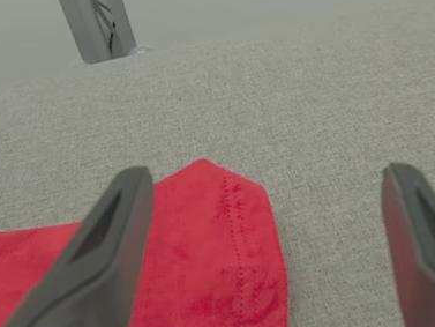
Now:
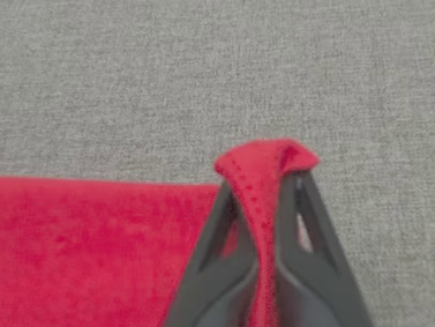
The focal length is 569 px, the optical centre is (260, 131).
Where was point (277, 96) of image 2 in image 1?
[210, 136]
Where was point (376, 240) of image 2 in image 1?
[277, 183]
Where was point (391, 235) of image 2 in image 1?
[285, 179]
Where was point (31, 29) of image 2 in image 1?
[42, 134]
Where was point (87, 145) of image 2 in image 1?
[99, 178]
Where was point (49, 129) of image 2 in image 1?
[72, 176]
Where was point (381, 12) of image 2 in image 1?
[264, 90]
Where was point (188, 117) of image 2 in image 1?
[159, 154]
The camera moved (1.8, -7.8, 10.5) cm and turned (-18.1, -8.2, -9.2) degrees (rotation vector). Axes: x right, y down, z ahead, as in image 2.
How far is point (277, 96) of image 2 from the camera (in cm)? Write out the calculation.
In image 1: (210, 136)
Lens distortion: small
Without the rotation = (210, 136) rotated by (18.1, 8.2, 9.2) degrees = (306, -51)
Parallax in y = -51 - 96 = -147 px
Pixels from centre = -51 - 131 = -182 px
Depth = (focal length * move down - pixels from centre * move ahead) / parallax = (569 * (-7.8) - (-182) * 10.5) / (-147) = (-4438.2 - (-1911)) / (-147) = -2527.2 / (-147) = 17.2 cm
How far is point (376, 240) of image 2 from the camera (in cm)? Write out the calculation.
In image 1: (277, 183)
Lens distortion: small
Without the rotation = (277, 183) rotated by (18.1, 8.2, 9.2) degrees = (367, 10)
Parallax in y = 10 - 240 = -230 px
Pixels from centre = 10 - 131 = -121 px
Depth = (focal length * move down - pixels from centre * move ahead) / parallax = (569 * (-7.8) - (-121) * 10.5) / (-230) = (-4438.2 - (-1270.5)) / (-230) = -3167.7 / (-230) = 13.8 cm
